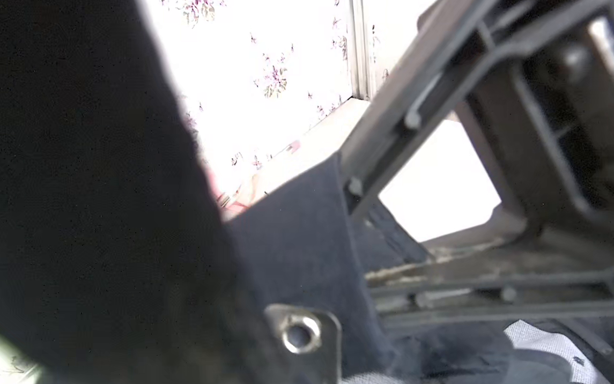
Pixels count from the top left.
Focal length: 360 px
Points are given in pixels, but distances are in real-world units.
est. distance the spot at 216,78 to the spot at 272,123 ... 15.4 cm
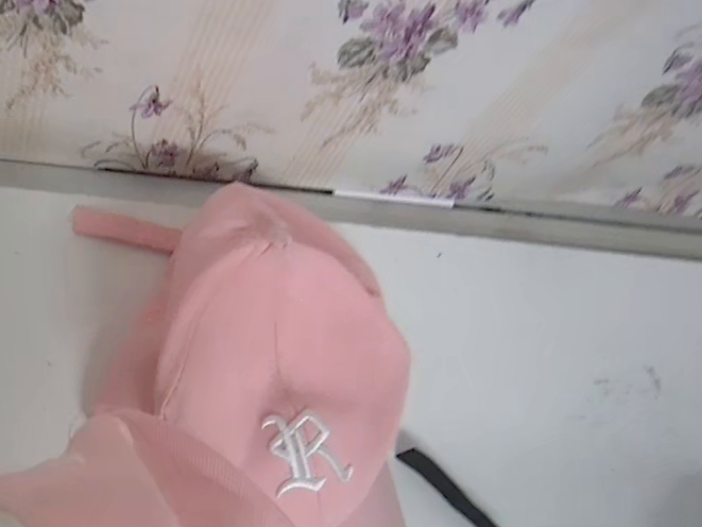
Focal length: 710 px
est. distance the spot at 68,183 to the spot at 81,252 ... 5.0 cm
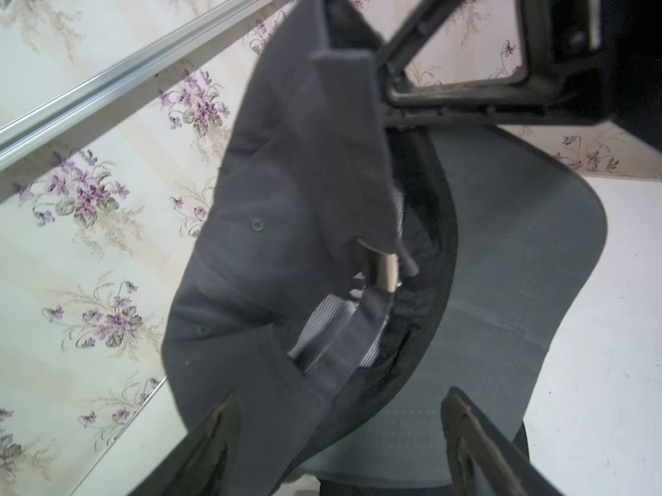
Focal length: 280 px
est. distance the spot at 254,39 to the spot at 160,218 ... 38.1 cm
